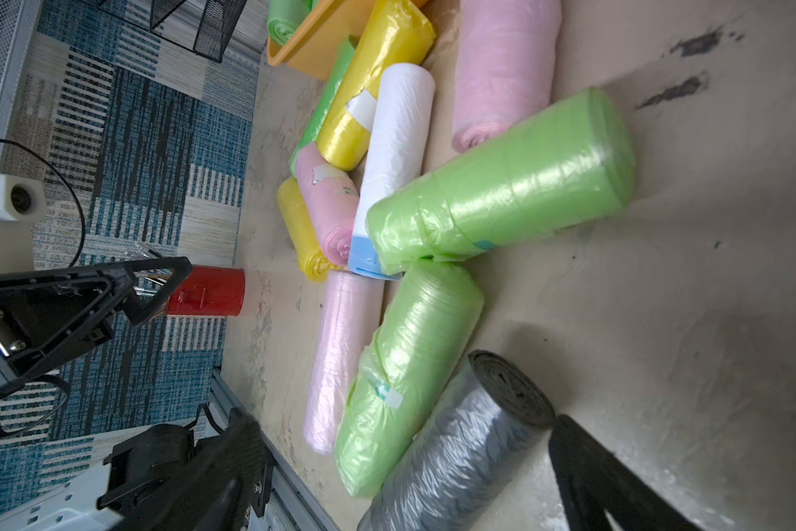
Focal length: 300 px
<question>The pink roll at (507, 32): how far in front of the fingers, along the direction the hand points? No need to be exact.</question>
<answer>12 cm</answer>
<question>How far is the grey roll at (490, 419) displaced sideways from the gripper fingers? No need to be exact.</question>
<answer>4 cm to the right</answer>
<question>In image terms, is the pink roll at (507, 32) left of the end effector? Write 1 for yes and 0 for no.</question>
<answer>0</answer>
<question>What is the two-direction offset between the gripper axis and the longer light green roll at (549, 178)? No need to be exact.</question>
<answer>6 cm to the right / 6 cm up</answer>
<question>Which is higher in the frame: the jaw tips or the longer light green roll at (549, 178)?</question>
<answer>the longer light green roll at (549, 178)</answer>
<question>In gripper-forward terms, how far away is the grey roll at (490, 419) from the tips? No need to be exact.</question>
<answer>3 cm</answer>
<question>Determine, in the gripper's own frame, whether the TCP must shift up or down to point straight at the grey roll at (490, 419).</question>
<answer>down</answer>
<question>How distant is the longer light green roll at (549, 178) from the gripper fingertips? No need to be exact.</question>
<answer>11 cm</answer>
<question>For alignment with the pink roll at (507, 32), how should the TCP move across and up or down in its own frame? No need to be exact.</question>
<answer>5 cm to the right / 12 cm up</answer>
